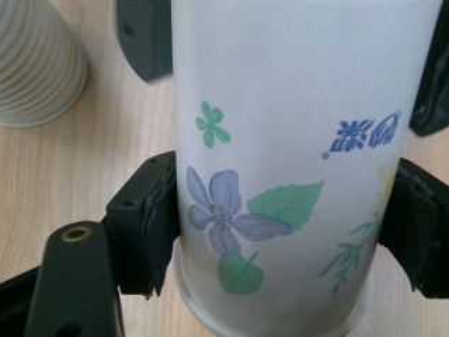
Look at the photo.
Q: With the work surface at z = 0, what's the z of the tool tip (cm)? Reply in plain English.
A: The tool tip's height over the work surface is 7.1 cm.
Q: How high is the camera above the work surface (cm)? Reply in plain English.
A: The lens's height over the work surface is 18.1 cm.
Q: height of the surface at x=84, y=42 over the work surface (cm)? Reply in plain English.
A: The surface at x=84, y=42 is 0.0 cm above the work surface.
